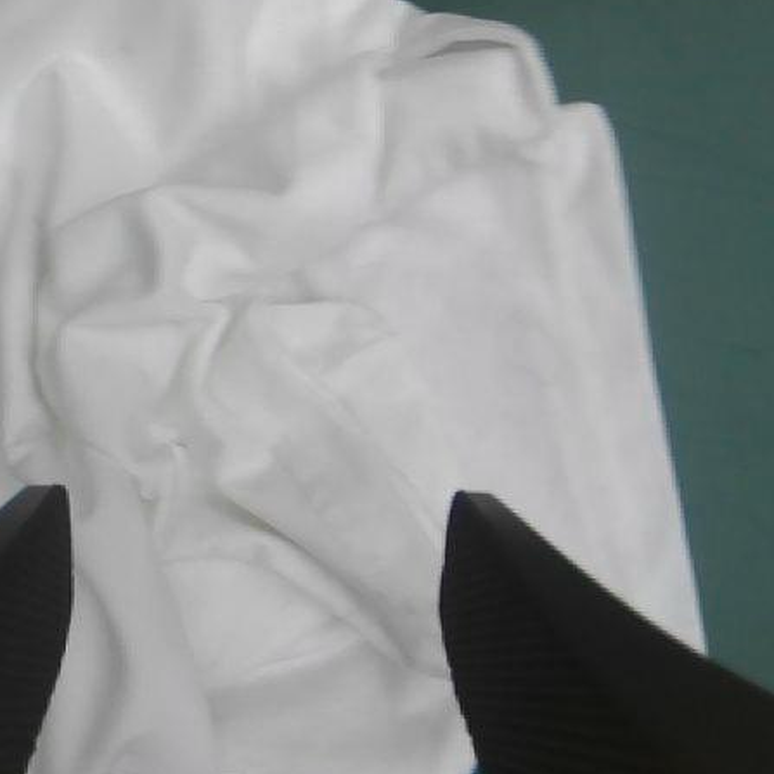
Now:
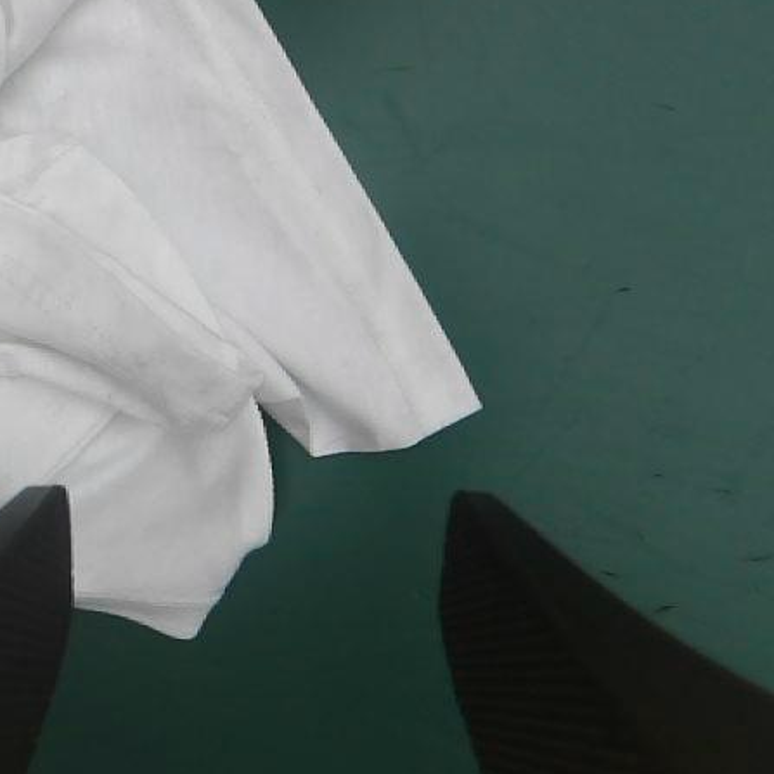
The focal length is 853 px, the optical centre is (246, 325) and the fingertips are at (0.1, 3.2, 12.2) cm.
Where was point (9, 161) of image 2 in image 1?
[312, 330]
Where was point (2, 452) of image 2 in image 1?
[221, 639]
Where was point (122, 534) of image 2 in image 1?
[306, 741]
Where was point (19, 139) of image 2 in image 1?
[326, 306]
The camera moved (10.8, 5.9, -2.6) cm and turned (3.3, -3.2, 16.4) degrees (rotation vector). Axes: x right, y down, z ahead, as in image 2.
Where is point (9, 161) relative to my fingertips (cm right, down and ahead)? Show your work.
Match in image 1: (312, 330)
Lens distortion: small
With the camera's turn undone = (312, 330) rotated by (-3.3, 3.2, -16.4) degrees = (365, 353)
Shift in x = 365 - 9 = 356 px
Pixels from centre = 365 - 246 = 119 px
Depth = (focal length * move right - pixels from centre * move ahead) / shift = (853 * 10.8 - 119 * (-2.6)) / 356 = (9212.4 - (-309.4)) / 356 = 9521.8 / 356 = 26.7 cm
Right of the camera = (x - centre x) * depth / focal length = (9 - 246) * 26.7 / 853 = -7.4 cm
Down from the camera = (y - centre y) * depth / focal length = (161 - 325) * 26.7 / 853 = -5.1 cm
From the fingertips = (right, down, depth) - fingertips = (-7.4, -5.1, 26.7) - (0.1, 3.2, 12.2) = (-7.5, -8.3, 14.5) cm
Is that point where the fingertips would close? no
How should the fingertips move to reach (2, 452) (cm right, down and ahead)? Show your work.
Match in image 1: (221, 639)
Lens distortion: small
With the camera's turn undone = (221, 639) rotated by (-3.3, 3.2, -16.4) degrees = (367, 684)
Shift in x = 367 - 2 = 365 px
Pixels from centre = 367 - 246 = 121 px
Depth = (focal length * move right - pixels from centre * move ahead) / shift = (853 * 10.8 - 121 * (-2.6)) / 365 = (9212.4 - (-314.6)) / 365 = 9527 / 365 = 26.1 cm
Right of the camera = (x - centre x) * depth / focal length = (2 - 246) * 26.1 / 853 = -7.5 cm
Down from the camera = (y - centre y) * depth / focal length = (452 - 325) * 26.1 / 853 = 3.9 cm
From the fingertips = (right, down, depth) - fingertips = (-7.5, 3.9, 26.1) - (0.1, 3.2, 12.2) = (-7.6, 0.7, 13.9) cm
Is that point where the fingertips would close? no
